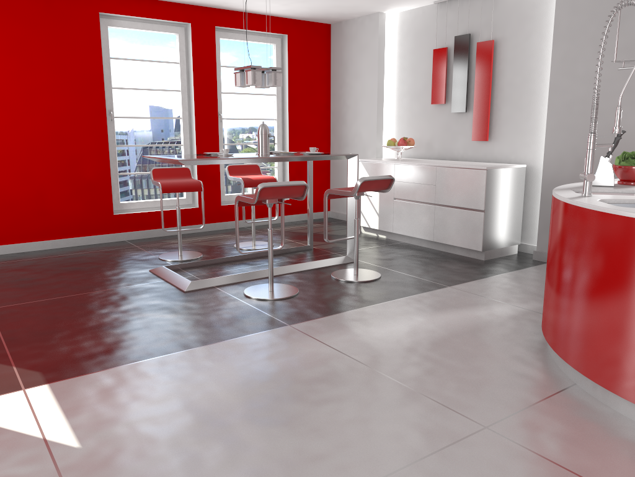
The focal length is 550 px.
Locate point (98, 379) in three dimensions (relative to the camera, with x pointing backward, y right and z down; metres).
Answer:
(-2.72, -1.08, 0.70)

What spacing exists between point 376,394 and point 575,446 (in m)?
0.85

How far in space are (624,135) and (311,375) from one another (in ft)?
11.1

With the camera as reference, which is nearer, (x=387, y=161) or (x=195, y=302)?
(x=195, y=302)

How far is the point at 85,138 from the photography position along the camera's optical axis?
577 centimetres

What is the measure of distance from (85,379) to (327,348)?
4.15 ft

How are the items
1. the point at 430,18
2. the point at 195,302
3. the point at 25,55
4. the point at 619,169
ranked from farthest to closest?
the point at 430,18
the point at 25,55
the point at 195,302
the point at 619,169

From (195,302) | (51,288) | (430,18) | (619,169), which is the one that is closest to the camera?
(619,169)

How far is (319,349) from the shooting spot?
10.1 ft

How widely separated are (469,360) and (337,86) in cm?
520

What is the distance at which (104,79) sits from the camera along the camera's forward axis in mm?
5889

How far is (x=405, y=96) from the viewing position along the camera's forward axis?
6.66m

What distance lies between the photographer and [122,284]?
14.4 feet

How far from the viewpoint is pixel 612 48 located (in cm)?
445

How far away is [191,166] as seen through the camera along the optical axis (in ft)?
21.8

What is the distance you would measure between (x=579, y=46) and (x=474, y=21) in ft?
4.52

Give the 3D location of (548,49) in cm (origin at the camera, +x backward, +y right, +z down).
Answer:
(-512, 215, -175)

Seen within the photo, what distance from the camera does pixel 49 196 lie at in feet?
18.6

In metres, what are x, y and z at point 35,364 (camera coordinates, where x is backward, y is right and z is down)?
(-2.90, -1.48, 0.66)

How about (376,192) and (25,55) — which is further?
(376,192)

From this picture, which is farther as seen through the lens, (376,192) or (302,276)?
(376,192)

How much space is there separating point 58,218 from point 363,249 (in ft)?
10.5

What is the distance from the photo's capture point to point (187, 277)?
4.60 m
